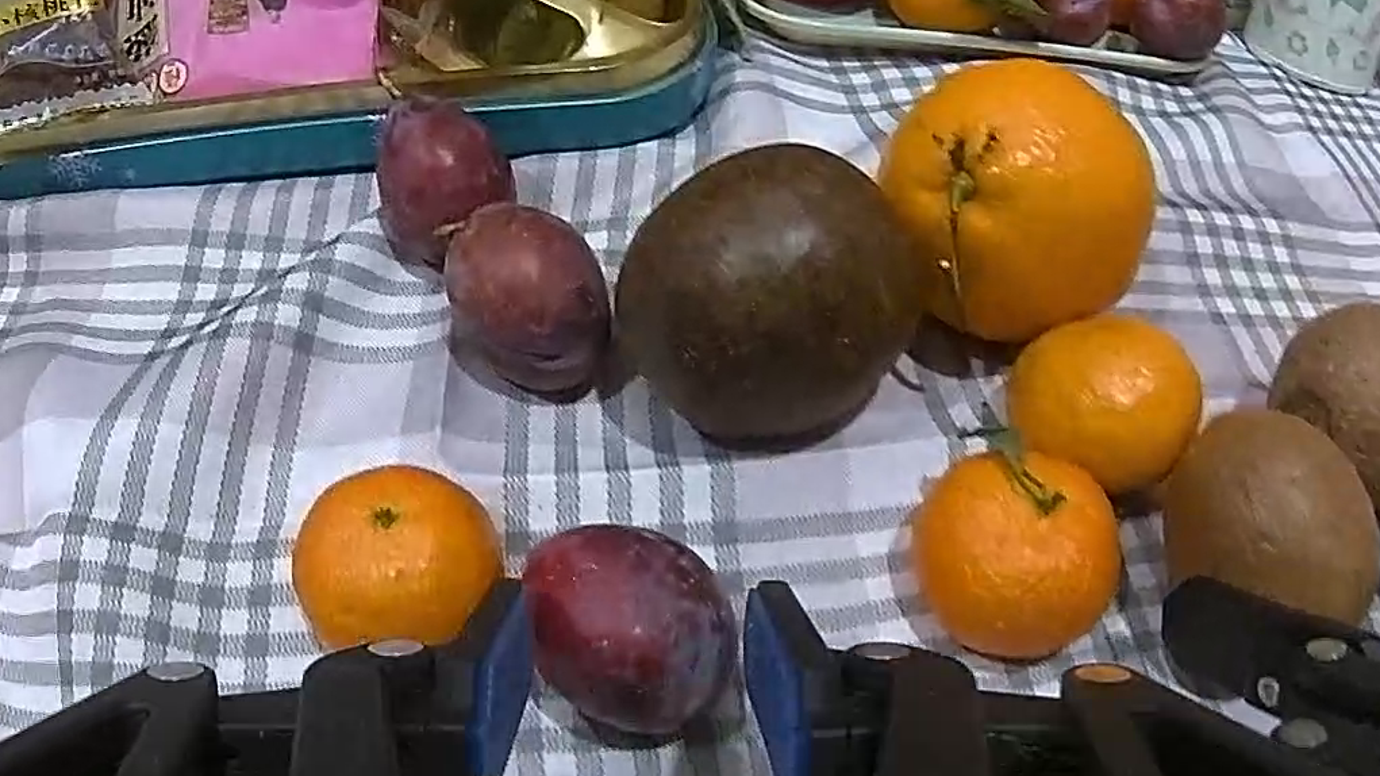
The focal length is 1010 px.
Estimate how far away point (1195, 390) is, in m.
0.198
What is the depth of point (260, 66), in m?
0.263
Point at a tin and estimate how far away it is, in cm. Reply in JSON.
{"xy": [258, 145], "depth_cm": 26.2}
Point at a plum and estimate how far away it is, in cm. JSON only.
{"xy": [627, 626], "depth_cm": 15.5}
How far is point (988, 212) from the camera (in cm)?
20.4
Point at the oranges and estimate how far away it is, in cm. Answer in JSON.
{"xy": [1021, 195], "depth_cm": 20.2}
